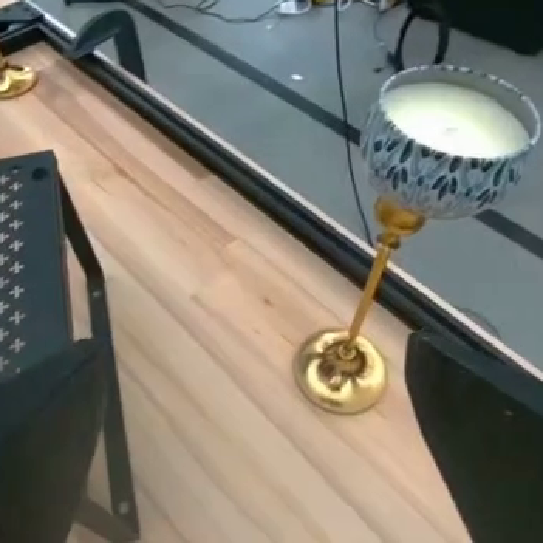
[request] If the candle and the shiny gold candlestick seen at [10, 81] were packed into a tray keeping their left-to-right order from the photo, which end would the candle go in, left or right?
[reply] right
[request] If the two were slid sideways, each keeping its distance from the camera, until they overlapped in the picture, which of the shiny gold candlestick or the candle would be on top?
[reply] the candle
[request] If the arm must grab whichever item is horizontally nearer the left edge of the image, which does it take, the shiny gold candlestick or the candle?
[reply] the shiny gold candlestick
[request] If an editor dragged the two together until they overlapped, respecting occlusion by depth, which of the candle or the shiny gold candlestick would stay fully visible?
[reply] the candle
